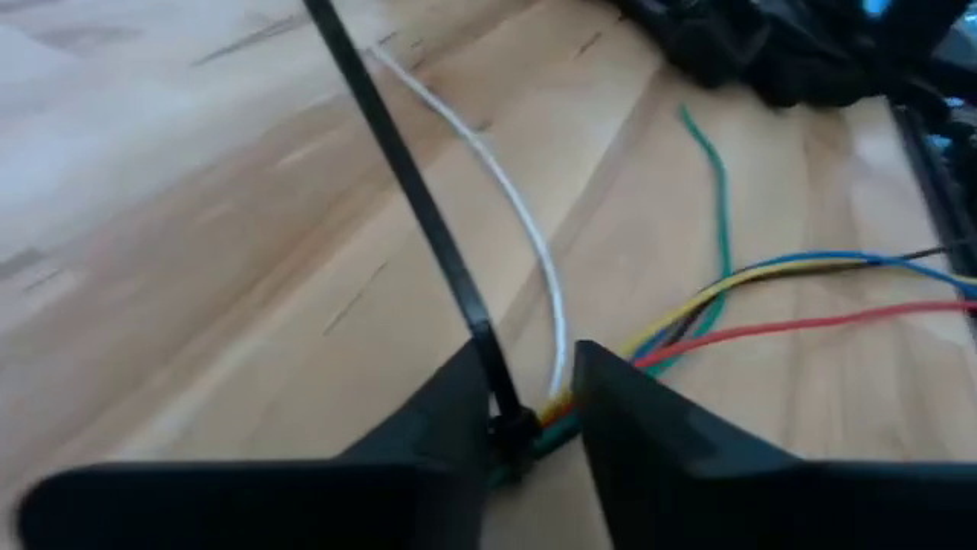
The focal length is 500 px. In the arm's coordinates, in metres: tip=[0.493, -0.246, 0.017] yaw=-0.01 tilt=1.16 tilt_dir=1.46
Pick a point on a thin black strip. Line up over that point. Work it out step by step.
Thin black strip: pixel (432, 222)
Spot straight below the gripper: (520, 399)
Error right in the image ≈ -0.027 m
Error up in the image ≈ 0.059 m
Image right, in the arm's axes = (cos(yaw), sin(yaw)) = (cos(-0.01), sin(-0.01)) = (1.000, -0.010)
Image up, in the arm's axes = (-sin(yaw), cos(yaw)) = (0.010, 1.000)
Move = error right × image right + error up × image up = -0.027 × (1.000, -0.010) + 0.059 × (0.010, 1.000) = (-0.026, 0.059) m
Target = tip + move = (0.493, -0.246) + (-0.026, 0.059) = (0.467, -0.187) m
Distance to move = √((-0.026)² + 0.059²) = 0.064 m
Already lined up (within 0.02 m)? 0.064 ≥ 0.02, so no
